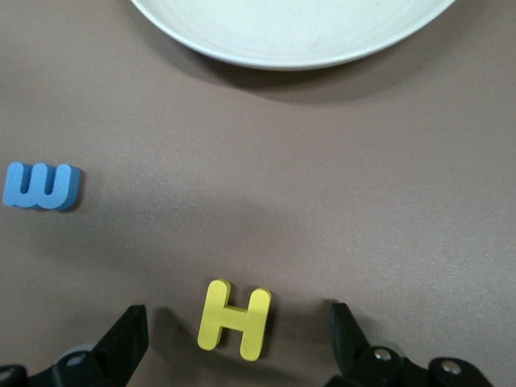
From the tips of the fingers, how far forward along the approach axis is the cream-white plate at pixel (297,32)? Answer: That'd be 2.0 cm.
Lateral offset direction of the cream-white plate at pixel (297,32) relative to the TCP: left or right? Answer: Right, judging by the image.
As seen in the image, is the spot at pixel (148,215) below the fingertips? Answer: No.
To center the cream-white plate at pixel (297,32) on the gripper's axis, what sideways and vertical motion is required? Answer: The gripper should go 3.2 cm to the right and 14.6 cm up.
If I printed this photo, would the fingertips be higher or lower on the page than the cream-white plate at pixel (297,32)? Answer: The fingertips are lower in the photo.
